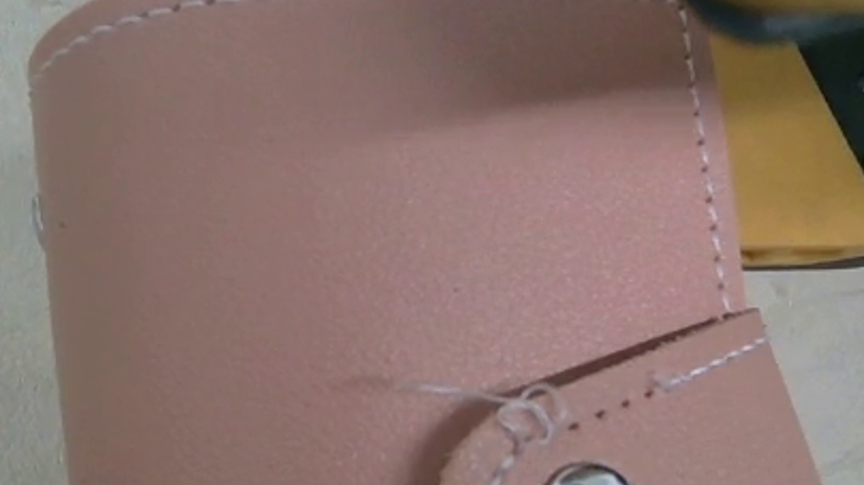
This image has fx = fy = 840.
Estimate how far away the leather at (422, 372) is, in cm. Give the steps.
Actual span ≈ 5.1 cm
Edges: (64, 410), (642, 349)
Span in pixels = √((642 − 64)² + (410 − 349)²) = 581 px
Depth = focal length × actual span / span in pixels = 840 × 5.1 / 581 = 7.4 cm
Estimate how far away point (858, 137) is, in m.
0.138
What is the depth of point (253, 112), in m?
0.070
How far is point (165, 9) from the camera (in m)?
0.072
